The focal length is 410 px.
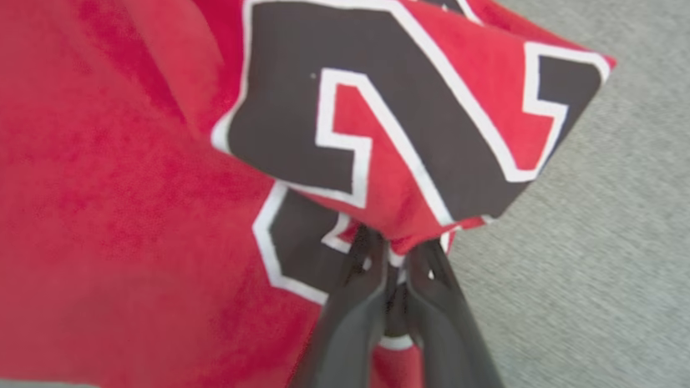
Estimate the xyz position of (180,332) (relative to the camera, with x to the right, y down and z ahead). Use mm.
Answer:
(-51, 43, 132)

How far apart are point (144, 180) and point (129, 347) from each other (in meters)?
0.052

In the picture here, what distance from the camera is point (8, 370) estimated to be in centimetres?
13.8

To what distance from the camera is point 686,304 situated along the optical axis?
14.1cm

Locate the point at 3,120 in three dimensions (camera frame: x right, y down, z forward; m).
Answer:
(-0.102, -0.022, 0.127)

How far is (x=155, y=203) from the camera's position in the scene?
0.130 m

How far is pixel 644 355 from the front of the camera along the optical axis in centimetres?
14.2

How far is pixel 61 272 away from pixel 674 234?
0.207m

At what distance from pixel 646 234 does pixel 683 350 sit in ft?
0.157

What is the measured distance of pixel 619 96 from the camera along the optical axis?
135 millimetres

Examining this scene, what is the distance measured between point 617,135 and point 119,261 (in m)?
0.170

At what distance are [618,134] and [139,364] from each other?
176 mm

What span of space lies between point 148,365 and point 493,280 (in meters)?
0.115

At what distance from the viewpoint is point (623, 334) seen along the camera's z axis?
0.463 ft

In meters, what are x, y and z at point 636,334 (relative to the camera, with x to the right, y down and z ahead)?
(0.106, 0.051, 0.141)

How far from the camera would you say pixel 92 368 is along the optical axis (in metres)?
0.135

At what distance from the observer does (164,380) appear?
133mm

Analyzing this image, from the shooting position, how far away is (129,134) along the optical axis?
0.417ft
